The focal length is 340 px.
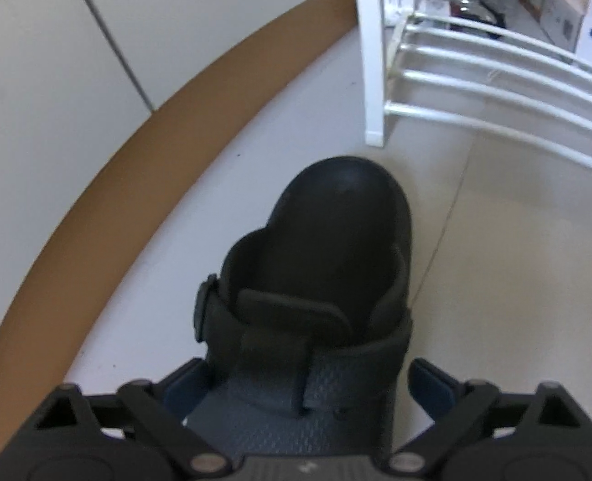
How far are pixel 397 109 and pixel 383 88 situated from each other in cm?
3.0

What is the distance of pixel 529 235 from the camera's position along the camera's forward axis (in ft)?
0.676

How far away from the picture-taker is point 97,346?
22.5 cm

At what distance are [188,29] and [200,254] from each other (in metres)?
0.184

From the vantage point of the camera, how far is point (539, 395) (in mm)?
72

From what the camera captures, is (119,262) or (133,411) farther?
(119,262)

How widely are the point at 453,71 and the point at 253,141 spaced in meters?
0.242

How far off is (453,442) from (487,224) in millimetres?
197

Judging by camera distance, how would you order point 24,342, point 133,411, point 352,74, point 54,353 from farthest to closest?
1. point 352,74
2. point 54,353
3. point 24,342
4. point 133,411

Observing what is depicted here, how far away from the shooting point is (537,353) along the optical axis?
16.3 centimetres

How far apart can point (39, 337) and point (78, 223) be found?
0.098 m

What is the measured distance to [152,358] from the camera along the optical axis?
21.1cm

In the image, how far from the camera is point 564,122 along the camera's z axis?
0.260 metres

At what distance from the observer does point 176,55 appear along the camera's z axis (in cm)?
22.5

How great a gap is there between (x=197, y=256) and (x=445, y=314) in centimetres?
18.1

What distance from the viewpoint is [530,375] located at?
0.515 feet

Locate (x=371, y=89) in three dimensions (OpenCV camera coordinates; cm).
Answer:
(5.5, -11.6, 23.2)

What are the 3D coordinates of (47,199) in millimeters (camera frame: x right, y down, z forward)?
(-166, -34, 180)

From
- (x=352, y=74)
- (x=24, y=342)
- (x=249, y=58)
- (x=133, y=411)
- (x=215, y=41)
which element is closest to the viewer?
(x=133, y=411)

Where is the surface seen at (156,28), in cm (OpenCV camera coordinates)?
(-10.3, -16.0, 19.8)

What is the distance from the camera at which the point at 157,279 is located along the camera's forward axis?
0.246 meters

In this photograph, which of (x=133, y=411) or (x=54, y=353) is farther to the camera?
(x=54, y=353)

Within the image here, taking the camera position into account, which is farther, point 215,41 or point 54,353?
point 215,41
